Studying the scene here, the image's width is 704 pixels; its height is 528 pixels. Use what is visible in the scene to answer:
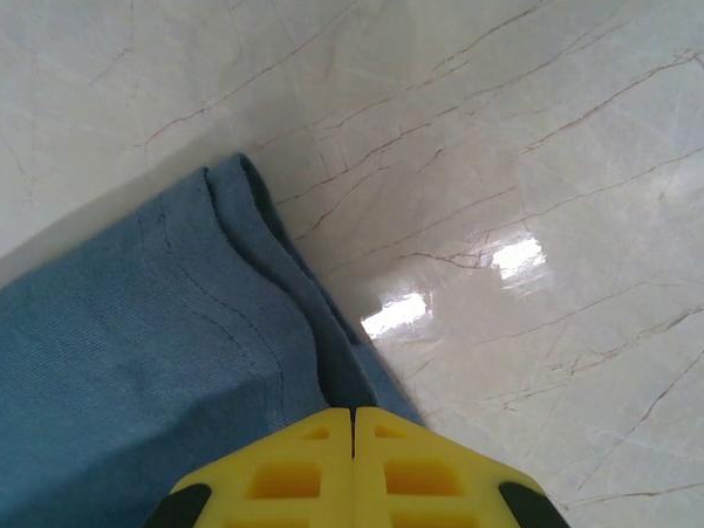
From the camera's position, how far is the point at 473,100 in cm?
10.1

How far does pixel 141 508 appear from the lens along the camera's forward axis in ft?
0.478

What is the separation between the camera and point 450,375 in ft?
0.430

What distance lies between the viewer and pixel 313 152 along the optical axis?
10.5cm

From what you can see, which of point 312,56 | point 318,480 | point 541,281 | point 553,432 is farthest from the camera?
point 553,432

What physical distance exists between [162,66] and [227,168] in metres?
0.025

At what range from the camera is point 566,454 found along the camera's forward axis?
145mm

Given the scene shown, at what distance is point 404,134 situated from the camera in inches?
4.07

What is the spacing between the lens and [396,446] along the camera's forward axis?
0.074 meters

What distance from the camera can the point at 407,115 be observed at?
0.102m

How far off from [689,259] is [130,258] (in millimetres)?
138

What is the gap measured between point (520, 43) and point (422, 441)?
3.22 inches

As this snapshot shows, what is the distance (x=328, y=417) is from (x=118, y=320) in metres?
0.060

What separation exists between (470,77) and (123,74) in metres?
0.074

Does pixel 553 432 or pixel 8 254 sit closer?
pixel 8 254

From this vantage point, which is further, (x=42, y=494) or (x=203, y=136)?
(x=42, y=494)

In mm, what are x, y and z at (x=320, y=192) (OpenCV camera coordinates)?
(-7, -17, 108)

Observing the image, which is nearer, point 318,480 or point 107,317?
point 318,480

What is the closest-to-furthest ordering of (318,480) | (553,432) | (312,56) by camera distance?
(318,480), (312,56), (553,432)

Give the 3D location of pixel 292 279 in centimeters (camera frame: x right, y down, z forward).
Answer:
(-1.4, 0.4, 11.0)

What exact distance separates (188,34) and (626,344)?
13.5cm

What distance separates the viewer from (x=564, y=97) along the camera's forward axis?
0.101m

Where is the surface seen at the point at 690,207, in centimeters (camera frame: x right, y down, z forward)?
(8.3, -1.4, 11.2)
